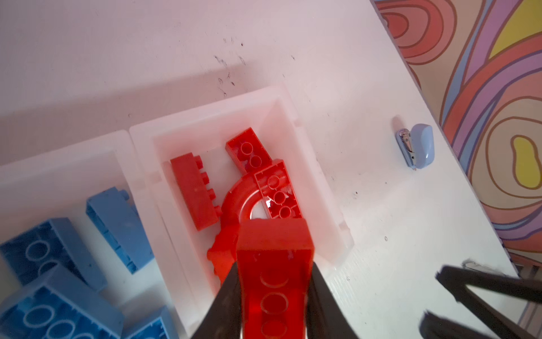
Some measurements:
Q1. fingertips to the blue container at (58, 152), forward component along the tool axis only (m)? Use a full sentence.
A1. The forward distance from the fingertips along the gripper's axis to the blue container at (58, 152) is 0.041 m.

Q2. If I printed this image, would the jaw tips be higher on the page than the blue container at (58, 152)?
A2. No.

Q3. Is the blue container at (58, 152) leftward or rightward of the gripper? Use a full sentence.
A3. With the gripper as reference, the blue container at (58, 152) sits to the left.

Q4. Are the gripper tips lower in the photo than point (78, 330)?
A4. No.

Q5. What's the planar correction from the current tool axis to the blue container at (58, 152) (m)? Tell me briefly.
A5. You'd move 0.123 m left and 0.045 m up.

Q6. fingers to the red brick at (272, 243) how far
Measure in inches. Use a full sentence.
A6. The straight-line distance between the gripper tips and the red brick at (272, 243) is 1.0 in.

